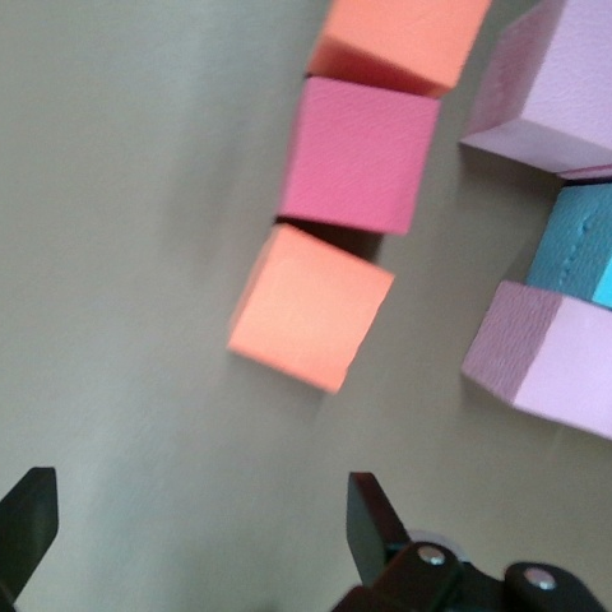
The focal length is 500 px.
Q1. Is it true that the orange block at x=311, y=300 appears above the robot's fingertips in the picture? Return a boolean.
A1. true

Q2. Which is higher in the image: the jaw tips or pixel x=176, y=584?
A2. the jaw tips

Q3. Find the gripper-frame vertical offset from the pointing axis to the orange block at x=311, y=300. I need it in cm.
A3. up 6.1 centimetres

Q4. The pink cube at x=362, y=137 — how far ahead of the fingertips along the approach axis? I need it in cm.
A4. 6.7 centimetres

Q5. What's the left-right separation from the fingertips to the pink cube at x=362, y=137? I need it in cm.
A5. right 6.7 centimetres

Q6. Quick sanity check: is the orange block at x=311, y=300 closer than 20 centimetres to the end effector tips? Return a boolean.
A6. true

